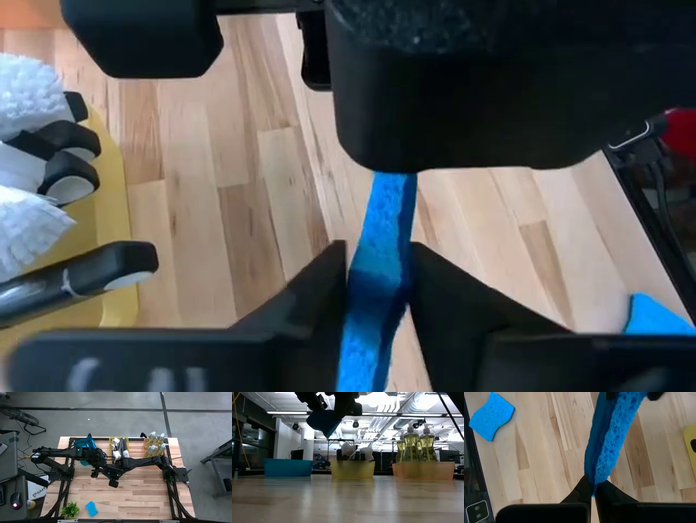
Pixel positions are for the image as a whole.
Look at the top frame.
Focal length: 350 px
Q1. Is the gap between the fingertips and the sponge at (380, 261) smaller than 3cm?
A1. yes

